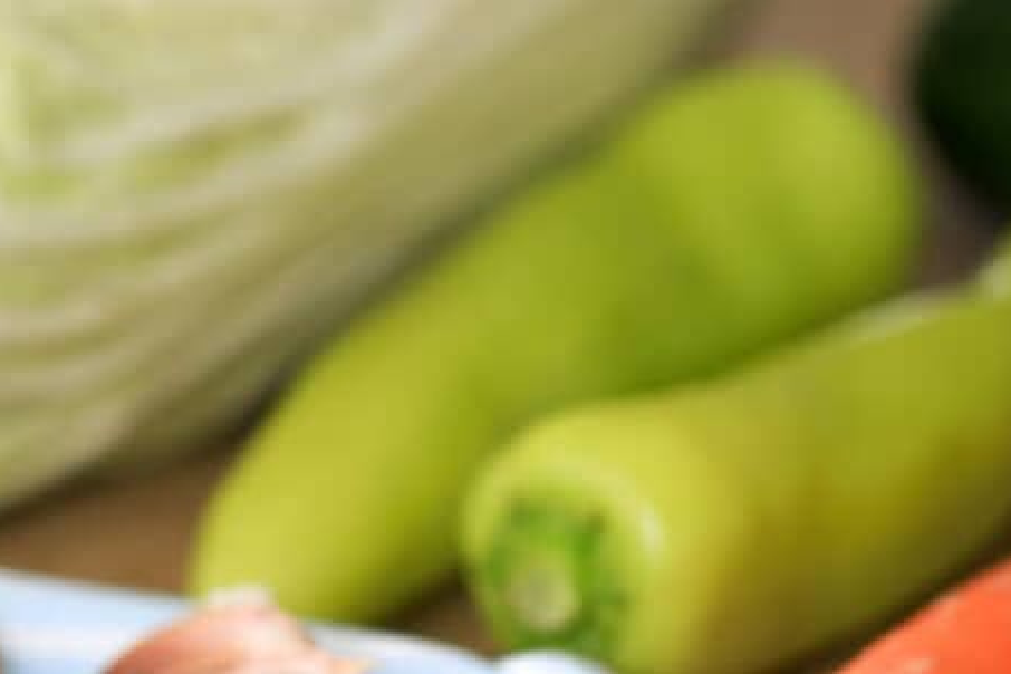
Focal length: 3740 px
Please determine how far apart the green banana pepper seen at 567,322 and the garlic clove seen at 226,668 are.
0.122 m.
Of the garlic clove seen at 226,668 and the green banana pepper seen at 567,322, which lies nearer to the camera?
The garlic clove.
